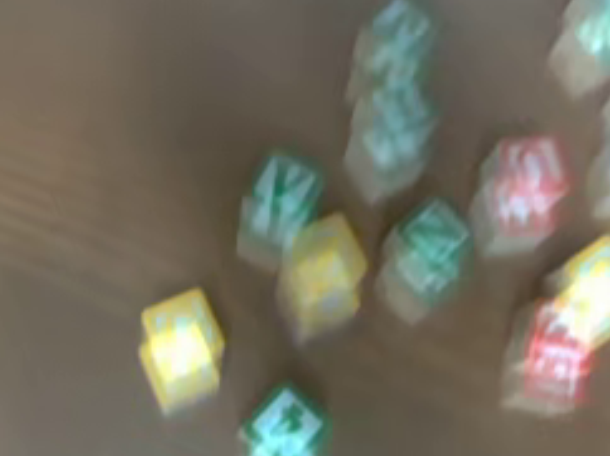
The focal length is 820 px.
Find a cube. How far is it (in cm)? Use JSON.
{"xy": [281, 200], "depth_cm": 38.9}
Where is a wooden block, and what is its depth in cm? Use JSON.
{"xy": [523, 187], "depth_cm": 39.4}
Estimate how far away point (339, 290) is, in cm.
40.7
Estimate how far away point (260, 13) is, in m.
0.45
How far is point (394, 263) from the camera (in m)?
0.41
